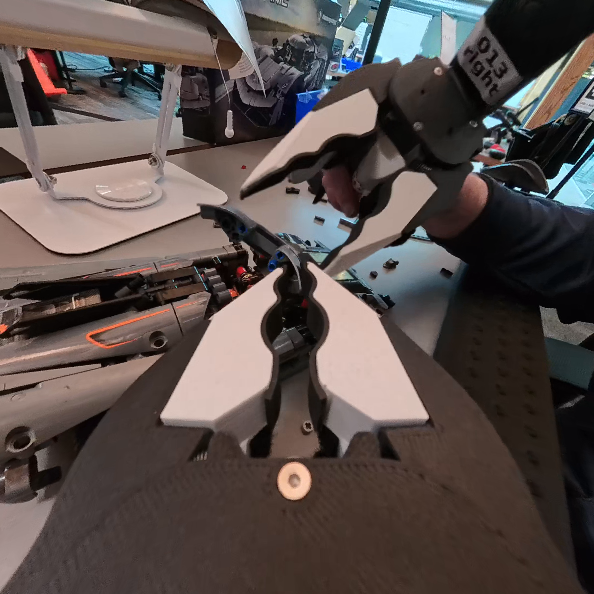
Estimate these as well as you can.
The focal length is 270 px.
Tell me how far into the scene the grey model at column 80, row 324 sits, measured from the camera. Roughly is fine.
Around 136 mm
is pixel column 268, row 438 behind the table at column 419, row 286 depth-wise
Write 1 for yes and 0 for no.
0
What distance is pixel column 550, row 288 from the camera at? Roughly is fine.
Around 310 mm
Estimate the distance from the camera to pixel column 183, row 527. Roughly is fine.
Around 44 mm
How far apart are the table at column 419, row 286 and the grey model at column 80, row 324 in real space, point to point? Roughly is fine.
Around 339 mm
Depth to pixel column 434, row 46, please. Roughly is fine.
Around 4659 mm
